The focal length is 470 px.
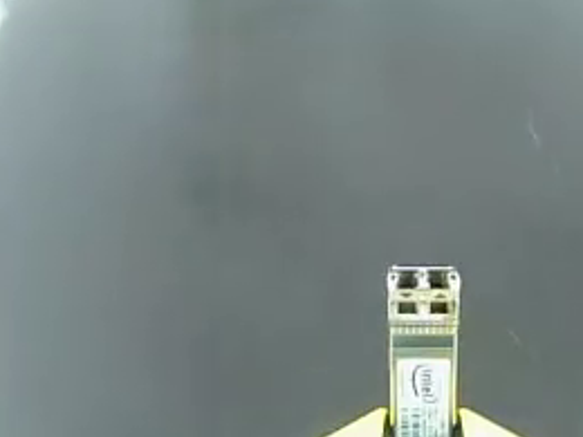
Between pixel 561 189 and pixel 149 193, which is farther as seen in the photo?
pixel 149 193

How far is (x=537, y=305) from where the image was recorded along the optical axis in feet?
0.496

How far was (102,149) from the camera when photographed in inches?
9.69

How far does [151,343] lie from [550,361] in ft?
0.565

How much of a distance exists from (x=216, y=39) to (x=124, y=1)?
0.307 ft

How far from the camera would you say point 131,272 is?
0.729 feet

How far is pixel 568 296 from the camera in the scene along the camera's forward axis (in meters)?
0.147

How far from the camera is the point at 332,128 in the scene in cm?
19.4

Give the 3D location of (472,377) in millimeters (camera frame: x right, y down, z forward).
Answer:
(64, 58, 155)

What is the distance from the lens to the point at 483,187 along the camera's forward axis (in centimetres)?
16.7

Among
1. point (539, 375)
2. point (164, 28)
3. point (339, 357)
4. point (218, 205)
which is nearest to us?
point (539, 375)

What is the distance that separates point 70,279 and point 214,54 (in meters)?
0.139

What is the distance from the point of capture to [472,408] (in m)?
0.153

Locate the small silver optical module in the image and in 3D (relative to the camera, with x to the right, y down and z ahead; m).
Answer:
[427,364], at (0.029, 0.032, 0.097)

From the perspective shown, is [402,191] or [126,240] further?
[126,240]

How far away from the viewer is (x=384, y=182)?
0.596 ft

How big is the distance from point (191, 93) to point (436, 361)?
18.1 centimetres

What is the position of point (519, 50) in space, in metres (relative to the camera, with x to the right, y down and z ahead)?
(0.090, -0.072, 0.170)
